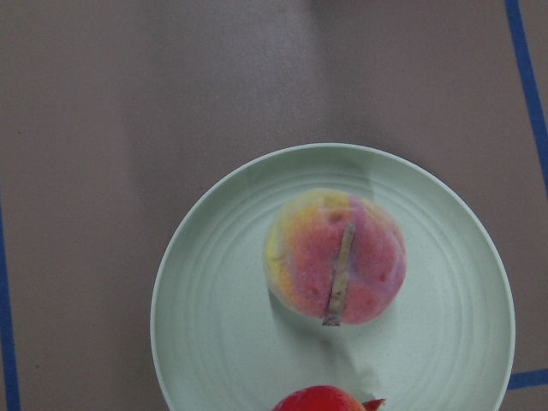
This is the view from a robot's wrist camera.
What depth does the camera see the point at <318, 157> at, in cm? 26cm
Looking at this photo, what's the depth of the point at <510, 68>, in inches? 11in
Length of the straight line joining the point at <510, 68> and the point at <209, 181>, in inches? 9in
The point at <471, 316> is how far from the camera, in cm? 26cm
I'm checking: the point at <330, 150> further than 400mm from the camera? no
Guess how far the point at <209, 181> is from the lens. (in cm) 29cm
